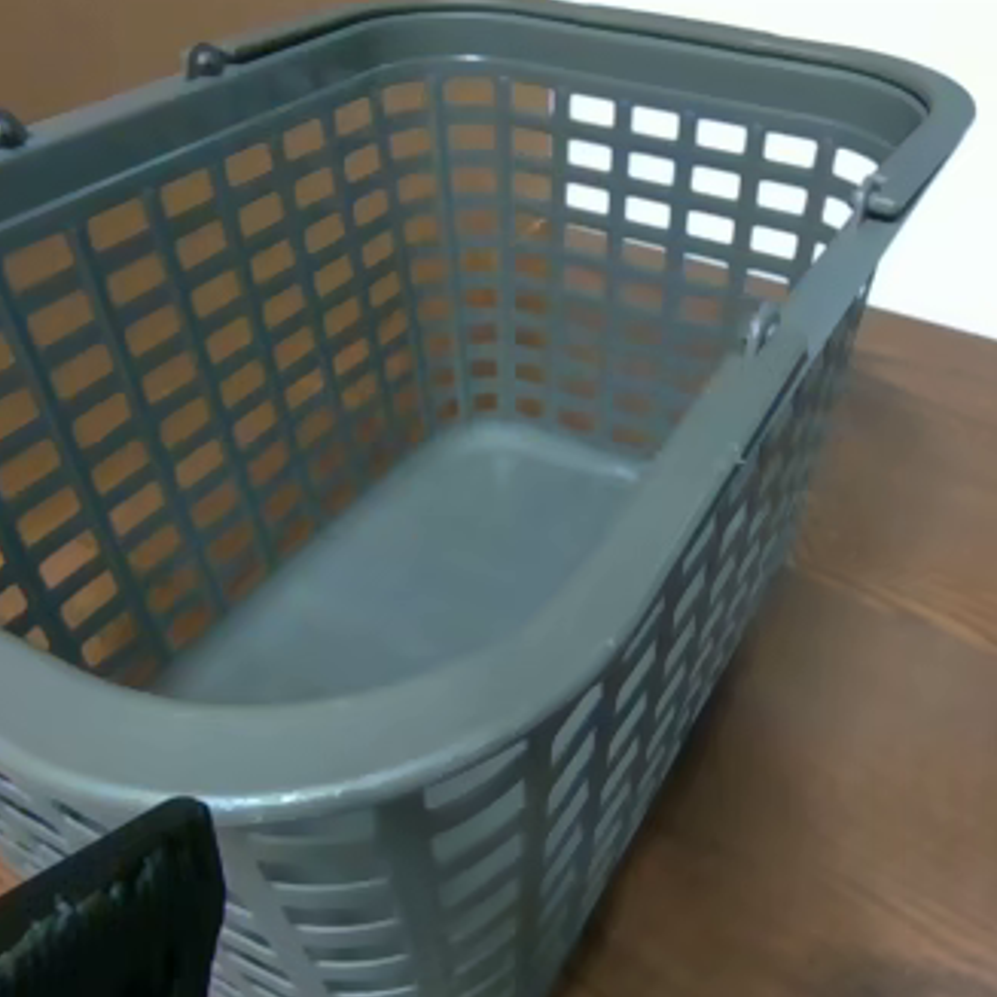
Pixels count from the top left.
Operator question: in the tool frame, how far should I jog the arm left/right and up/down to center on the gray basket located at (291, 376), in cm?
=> Left by 16.5 cm, down by 8.9 cm.
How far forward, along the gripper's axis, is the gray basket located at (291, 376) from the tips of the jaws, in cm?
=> About 40.2 cm.
